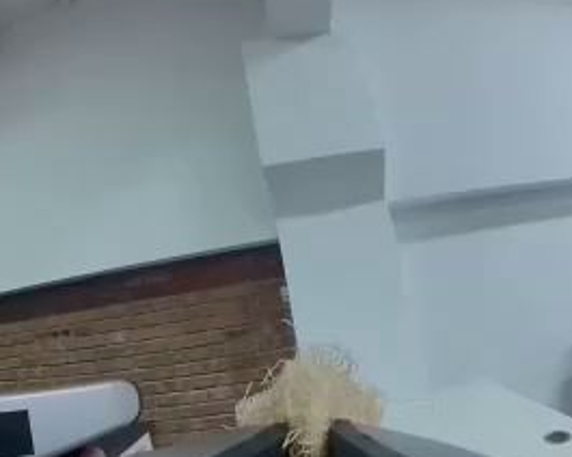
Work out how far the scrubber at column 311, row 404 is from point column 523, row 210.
Close to 1.54 m.
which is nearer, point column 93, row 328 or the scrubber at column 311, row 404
That's the scrubber at column 311, row 404.
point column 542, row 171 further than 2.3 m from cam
no
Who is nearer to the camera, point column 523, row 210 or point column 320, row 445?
Point column 320, row 445 is closest.
